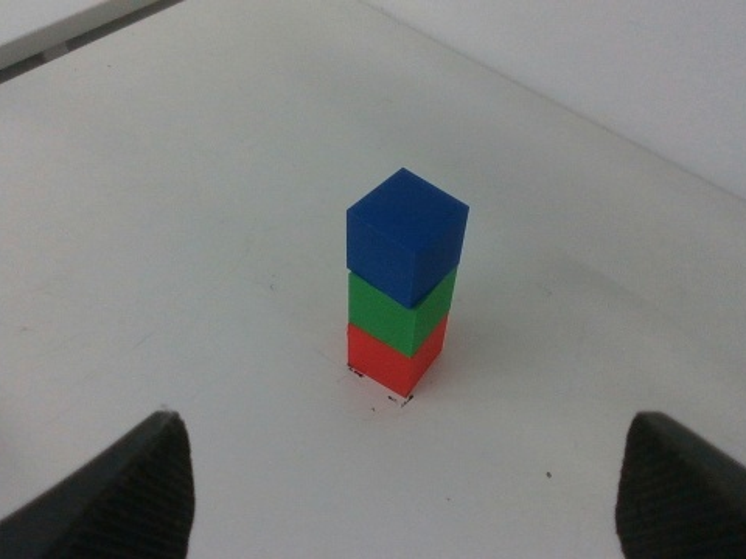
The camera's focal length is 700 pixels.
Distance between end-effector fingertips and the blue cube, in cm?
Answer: 27.7 cm
